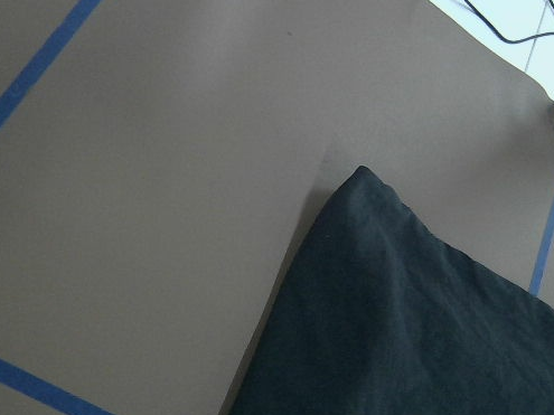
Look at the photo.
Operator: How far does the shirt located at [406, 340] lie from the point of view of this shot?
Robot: 37.0 centimeters
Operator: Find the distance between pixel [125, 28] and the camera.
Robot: 33.4 centimeters
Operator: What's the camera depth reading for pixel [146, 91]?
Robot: 33.1 centimeters
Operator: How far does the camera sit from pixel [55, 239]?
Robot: 28.9 centimeters
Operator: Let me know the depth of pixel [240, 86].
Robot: 36.0 centimeters
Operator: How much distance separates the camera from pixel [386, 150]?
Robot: 40.1 centimeters
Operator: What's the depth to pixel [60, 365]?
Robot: 27.7 centimeters
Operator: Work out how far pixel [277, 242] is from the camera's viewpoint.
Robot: 34.8 centimeters
